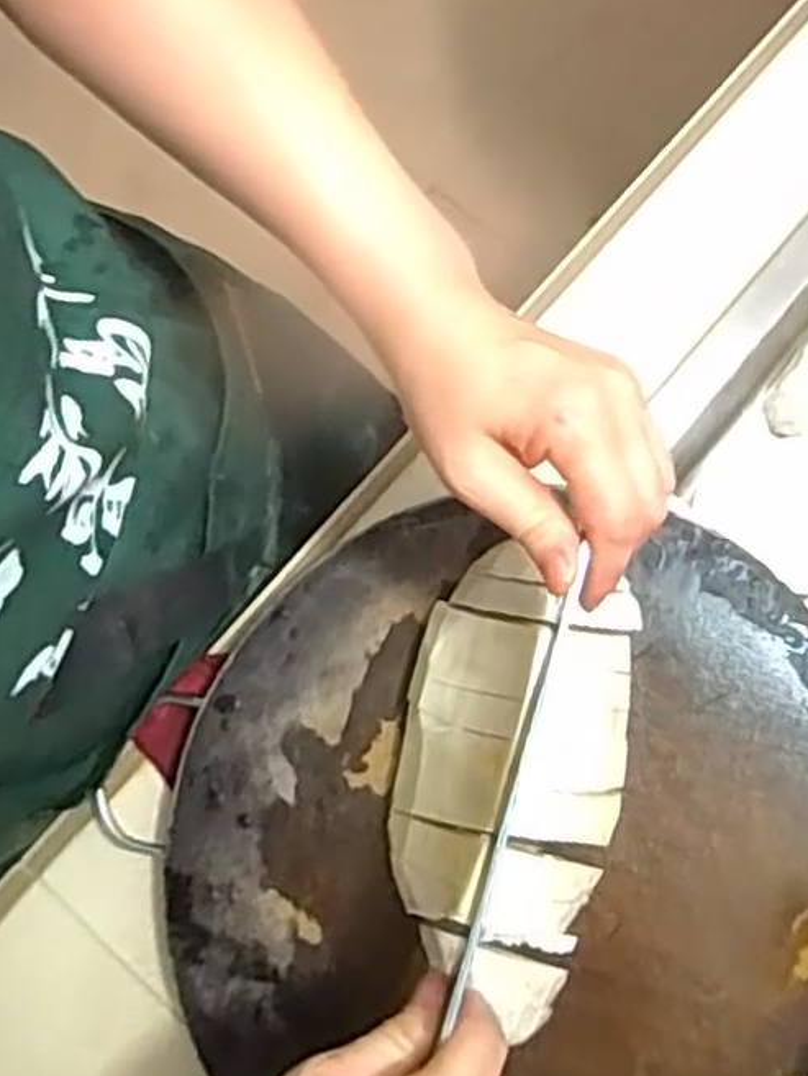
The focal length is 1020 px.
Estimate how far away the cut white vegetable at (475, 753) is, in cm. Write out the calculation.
Endpoints: (583, 581), (502, 1031)
Physical span ≈ 20.0 cm
Span in pixels = √((583 − 502)² + (1031 − 581)²) = 457 px
Depth = focal length × physical span ÷ span in pixels = 1020 × 20.0 ÷ 457 = 44.6 cm
